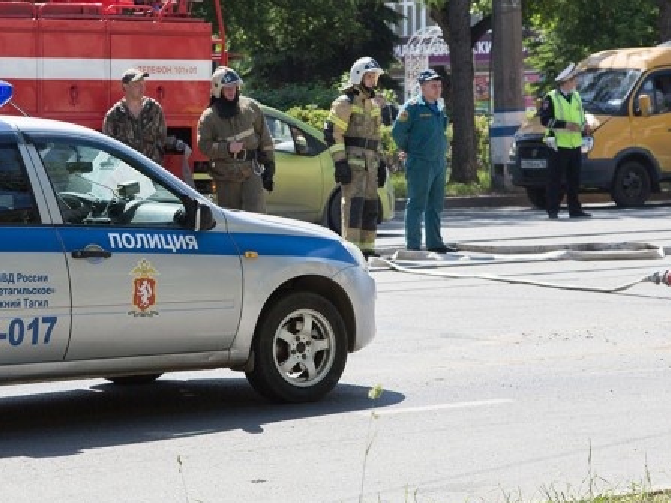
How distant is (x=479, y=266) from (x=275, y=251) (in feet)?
24.8

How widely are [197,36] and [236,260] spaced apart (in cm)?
1131

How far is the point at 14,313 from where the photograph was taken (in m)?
8.77

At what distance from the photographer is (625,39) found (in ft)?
155

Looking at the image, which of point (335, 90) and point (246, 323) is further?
point (335, 90)

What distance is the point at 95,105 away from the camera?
19.4m

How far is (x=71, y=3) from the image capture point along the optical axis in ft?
64.1

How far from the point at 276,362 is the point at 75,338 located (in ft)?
4.19

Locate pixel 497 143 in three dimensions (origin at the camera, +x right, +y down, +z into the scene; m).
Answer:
(2.40, -1.60, 27.75)

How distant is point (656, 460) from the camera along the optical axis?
8270mm

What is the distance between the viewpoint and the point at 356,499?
24.7 feet

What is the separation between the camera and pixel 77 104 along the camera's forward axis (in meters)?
19.3

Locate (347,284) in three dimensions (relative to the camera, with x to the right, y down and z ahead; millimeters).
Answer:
(64, 178, 10048)

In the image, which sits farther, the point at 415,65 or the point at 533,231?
the point at 415,65

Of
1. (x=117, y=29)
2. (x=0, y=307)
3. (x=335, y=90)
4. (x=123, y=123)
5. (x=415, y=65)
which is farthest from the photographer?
(x=335, y=90)

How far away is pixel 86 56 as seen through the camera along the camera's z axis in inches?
760

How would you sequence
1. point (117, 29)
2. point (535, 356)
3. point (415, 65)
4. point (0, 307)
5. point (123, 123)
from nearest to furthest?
1. point (0, 307)
2. point (535, 356)
3. point (123, 123)
4. point (117, 29)
5. point (415, 65)

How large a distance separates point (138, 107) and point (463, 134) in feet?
51.4

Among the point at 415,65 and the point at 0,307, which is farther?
the point at 415,65

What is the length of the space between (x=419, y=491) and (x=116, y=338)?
2.11 metres

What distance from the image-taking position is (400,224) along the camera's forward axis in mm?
23698

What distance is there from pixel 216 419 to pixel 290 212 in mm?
10786

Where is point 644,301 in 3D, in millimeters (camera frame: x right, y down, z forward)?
(2374, 381, 14468)
